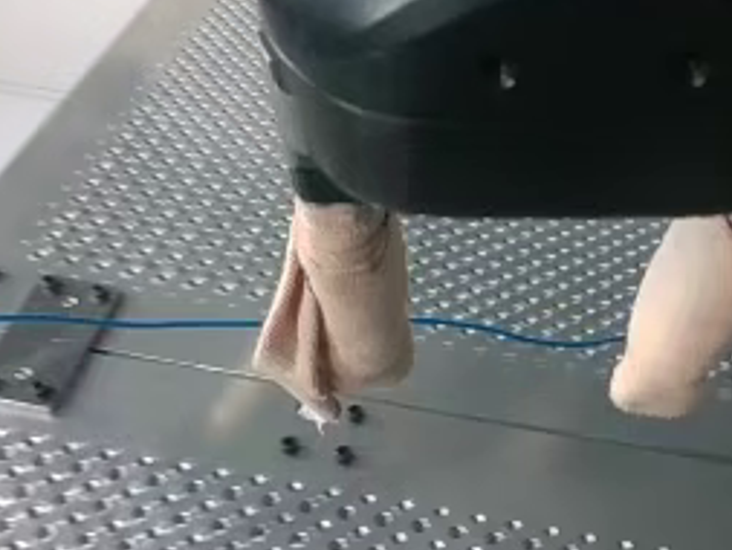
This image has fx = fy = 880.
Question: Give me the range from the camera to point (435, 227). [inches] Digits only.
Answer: 25.5

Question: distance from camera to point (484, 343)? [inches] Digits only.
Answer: 22.2

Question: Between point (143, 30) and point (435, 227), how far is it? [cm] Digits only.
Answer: 35.5

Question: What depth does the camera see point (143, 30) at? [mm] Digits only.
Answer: 825

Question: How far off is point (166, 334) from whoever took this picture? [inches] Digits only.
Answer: 21.9

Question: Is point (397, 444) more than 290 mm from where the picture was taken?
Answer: Yes.

